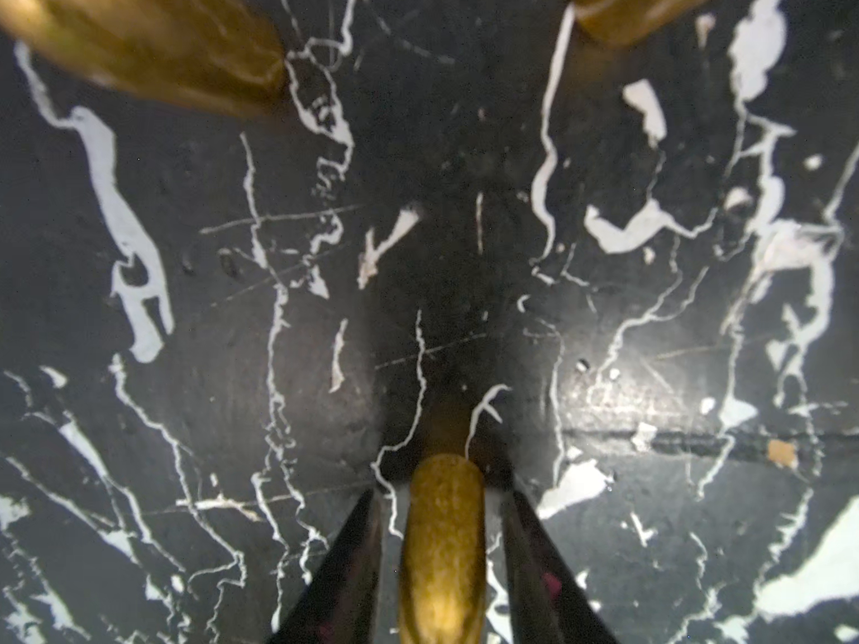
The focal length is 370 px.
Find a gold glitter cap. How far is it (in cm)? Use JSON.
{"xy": [444, 548], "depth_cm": 7.7}
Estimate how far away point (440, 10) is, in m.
0.07
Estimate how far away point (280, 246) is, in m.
0.08
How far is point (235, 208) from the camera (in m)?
0.08
